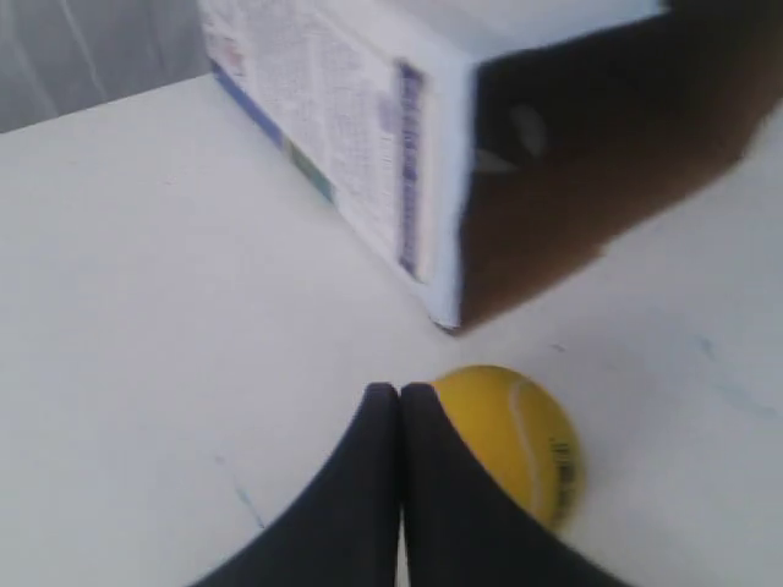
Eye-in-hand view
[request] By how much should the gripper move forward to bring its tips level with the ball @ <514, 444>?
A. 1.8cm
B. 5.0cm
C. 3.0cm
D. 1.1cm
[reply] B. 5.0cm
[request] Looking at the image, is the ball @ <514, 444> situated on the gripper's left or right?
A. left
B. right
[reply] B. right
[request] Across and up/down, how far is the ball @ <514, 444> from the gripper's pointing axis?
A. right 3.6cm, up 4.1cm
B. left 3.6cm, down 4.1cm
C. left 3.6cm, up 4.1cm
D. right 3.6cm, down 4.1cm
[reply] D. right 3.6cm, down 4.1cm
